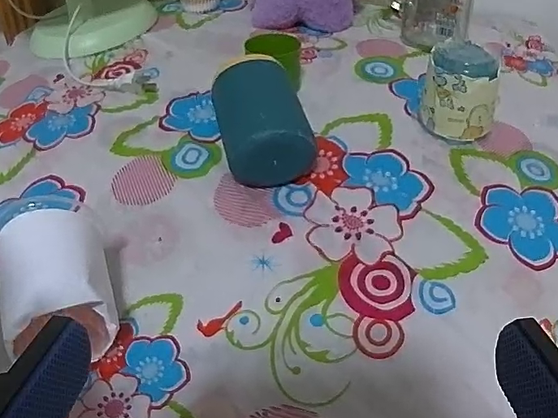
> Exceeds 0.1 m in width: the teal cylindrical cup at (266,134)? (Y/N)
N
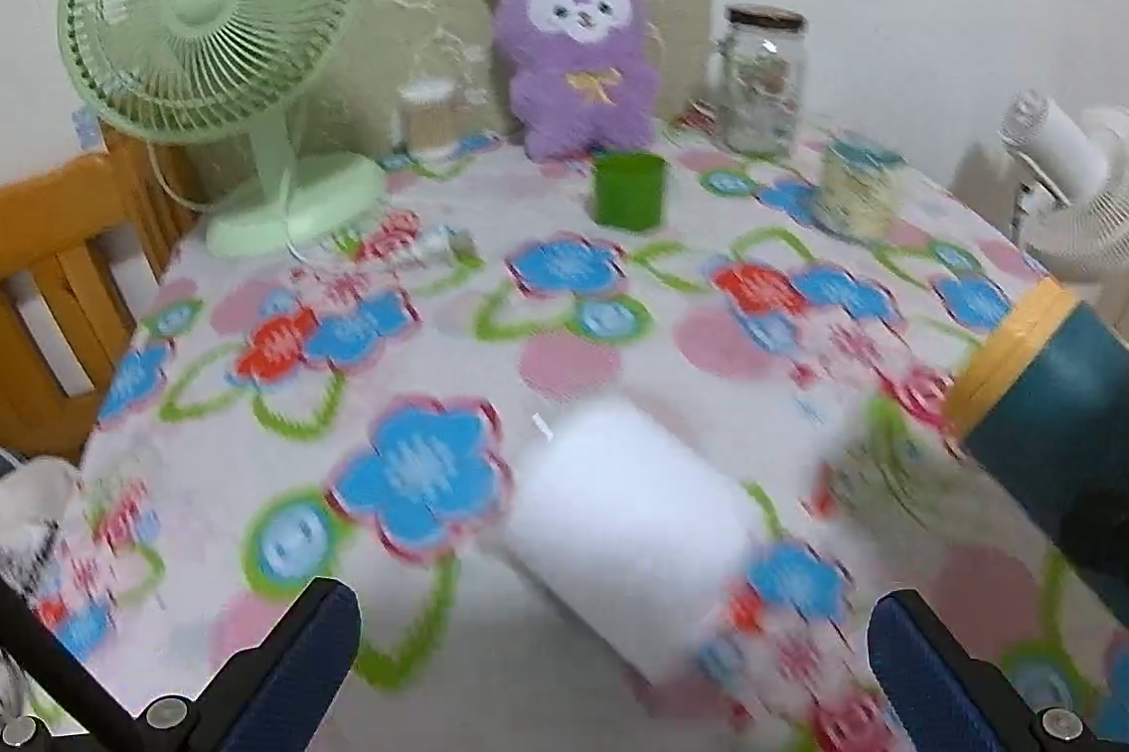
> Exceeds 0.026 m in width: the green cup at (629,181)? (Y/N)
Y
